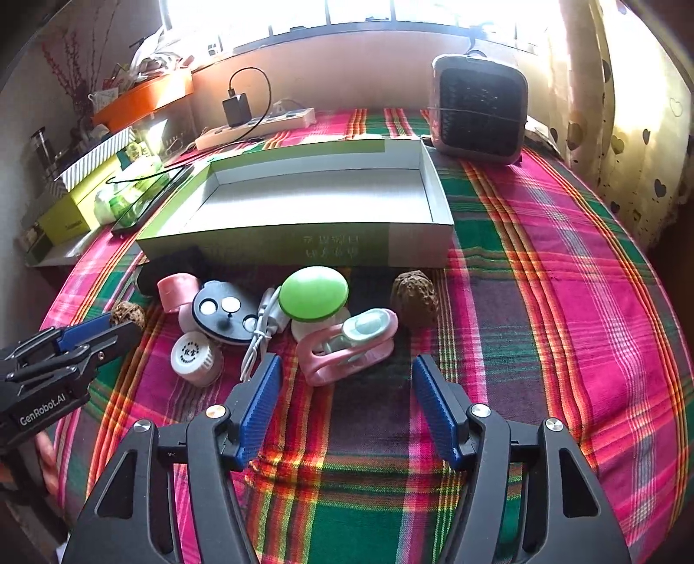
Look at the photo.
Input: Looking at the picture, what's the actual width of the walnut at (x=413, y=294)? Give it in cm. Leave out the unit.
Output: 2.3
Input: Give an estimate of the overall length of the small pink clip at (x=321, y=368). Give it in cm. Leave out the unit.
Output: 4.7
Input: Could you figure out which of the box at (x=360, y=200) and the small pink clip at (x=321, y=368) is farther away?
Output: box
